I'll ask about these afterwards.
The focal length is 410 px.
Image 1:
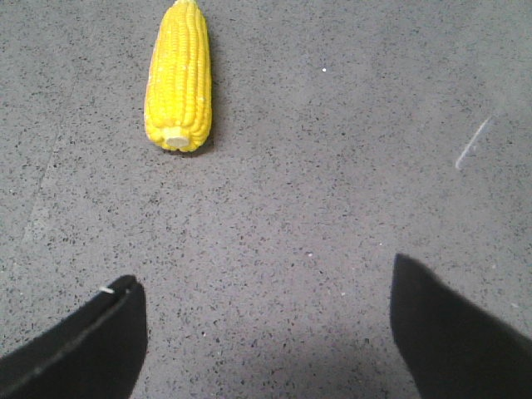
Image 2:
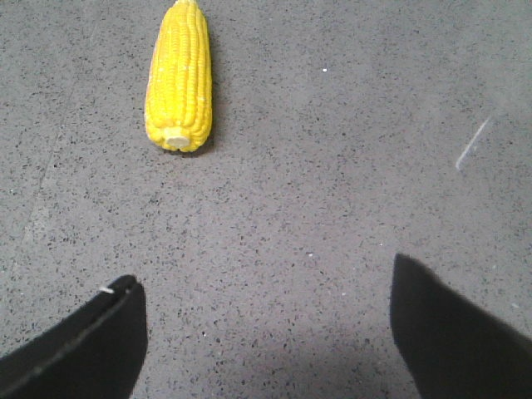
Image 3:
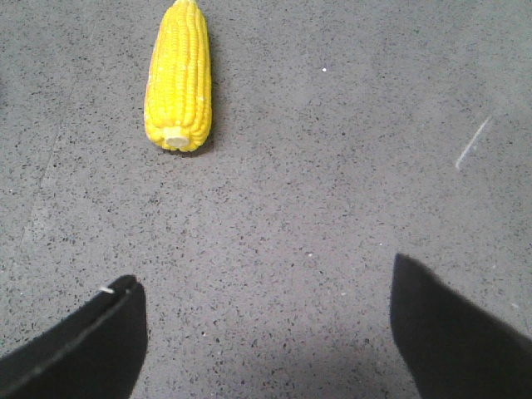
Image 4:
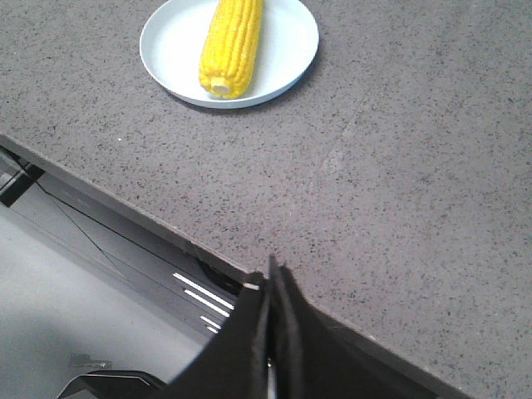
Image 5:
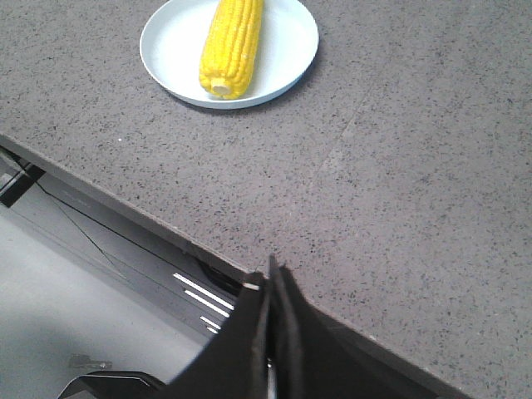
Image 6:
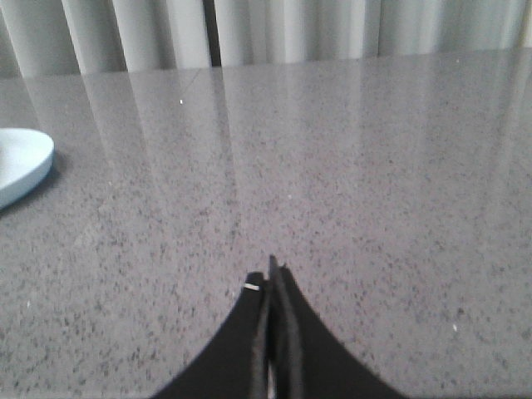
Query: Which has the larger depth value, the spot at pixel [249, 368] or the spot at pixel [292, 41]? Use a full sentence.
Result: Measured from the camera, the farther of the spot at pixel [249, 368] and the spot at pixel [292, 41] is the spot at pixel [292, 41].
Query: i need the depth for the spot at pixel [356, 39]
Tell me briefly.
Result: The depth of the spot at pixel [356, 39] is 69 cm.
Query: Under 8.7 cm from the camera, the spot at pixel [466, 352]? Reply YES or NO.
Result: NO
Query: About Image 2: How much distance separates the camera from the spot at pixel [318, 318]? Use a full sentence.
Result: The distance between the lens and the spot at pixel [318, 318] is 27 cm.
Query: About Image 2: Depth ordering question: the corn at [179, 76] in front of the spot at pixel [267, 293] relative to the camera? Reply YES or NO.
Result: NO
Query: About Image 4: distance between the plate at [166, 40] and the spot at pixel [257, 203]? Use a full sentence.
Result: The segment joining the plate at [166, 40] and the spot at pixel [257, 203] has a length of 22 cm.
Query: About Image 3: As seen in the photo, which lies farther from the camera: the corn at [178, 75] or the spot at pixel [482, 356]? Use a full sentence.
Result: Between the spot at pixel [482, 356] and the corn at [178, 75], the one that lies farther from the camera is the corn at [178, 75].
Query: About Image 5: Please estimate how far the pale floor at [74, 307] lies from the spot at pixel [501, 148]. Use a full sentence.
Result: The Euclidean distance from the pale floor at [74, 307] to the spot at pixel [501, 148] measures 107 cm.
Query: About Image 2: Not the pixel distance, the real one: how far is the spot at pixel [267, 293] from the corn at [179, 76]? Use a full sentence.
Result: The distance separating the spot at pixel [267, 293] and the corn at [179, 76] is roughly 18 cm.
